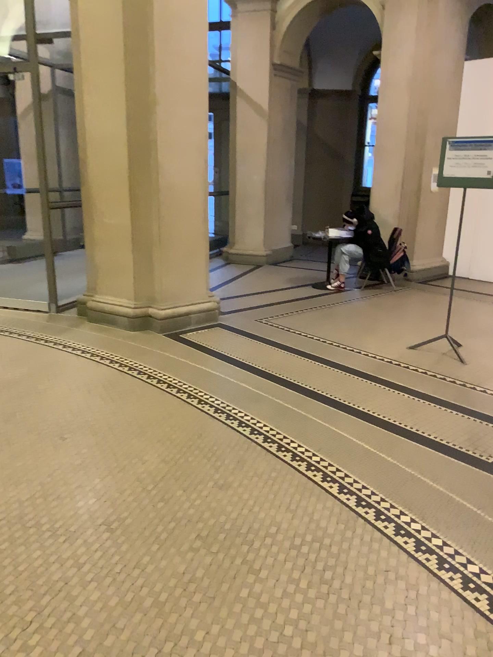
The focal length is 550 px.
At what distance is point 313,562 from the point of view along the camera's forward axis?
2.19 m

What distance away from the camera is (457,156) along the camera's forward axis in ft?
14.6

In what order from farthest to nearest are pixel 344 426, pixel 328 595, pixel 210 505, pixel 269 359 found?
1. pixel 269 359
2. pixel 344 426
3. pixel 210 505
4. pixel 328 595

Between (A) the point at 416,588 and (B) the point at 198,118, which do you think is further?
(B) the point at 198,118

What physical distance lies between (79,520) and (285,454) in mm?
1140

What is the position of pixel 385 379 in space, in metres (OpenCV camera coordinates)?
(1.05, 0.44, 4.11)

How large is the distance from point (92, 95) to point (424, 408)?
3.92 meters

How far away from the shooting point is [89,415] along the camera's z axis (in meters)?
3.44

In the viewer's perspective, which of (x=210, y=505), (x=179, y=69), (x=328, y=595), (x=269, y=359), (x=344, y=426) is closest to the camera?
(x=328, y=595)

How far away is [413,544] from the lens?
2.30 meters

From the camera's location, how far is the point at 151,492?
263cm

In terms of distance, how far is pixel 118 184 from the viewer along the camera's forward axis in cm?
495

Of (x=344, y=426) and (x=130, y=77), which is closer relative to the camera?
(x=344, y=426)

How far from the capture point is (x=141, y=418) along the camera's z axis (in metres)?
3.43

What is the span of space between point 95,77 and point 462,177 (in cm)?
332

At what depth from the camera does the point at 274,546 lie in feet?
7.47

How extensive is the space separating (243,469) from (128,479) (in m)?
0.59

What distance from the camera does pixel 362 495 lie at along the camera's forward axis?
8.67 feet

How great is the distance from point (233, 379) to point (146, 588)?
215cm

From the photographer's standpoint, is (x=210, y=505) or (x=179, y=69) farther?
(x=179, y=69)

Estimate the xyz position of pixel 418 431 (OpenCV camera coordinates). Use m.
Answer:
(1.05, 0.67, 3.31)

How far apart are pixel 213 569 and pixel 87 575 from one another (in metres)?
0.48

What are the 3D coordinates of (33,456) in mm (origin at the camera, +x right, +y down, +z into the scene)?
(-1141, 730, 2934)
